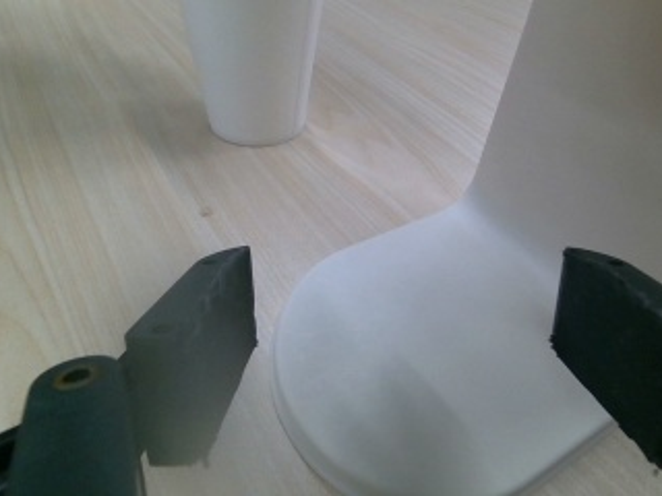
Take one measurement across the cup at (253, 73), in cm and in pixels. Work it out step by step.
Actual span ≈ 5.6 cm
Edge pixels: (199, 73), (311, 73)
Apparent span = 311 − 199 = 112 px
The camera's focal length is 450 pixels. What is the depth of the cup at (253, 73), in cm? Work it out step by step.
Distance from the camera = focal length × actual span ÷ apparent span = 450 × 5.6 ÷ 112 = 22.5 cm
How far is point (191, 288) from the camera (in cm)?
7.8
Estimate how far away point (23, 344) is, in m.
0.15
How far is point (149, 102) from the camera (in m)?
0.27
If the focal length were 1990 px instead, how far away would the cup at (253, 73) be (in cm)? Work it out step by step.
Distance from the camera = focal length × actual span ÷ apparent span = 1990 × 5.6 ÷ 112 = 99.5 cm
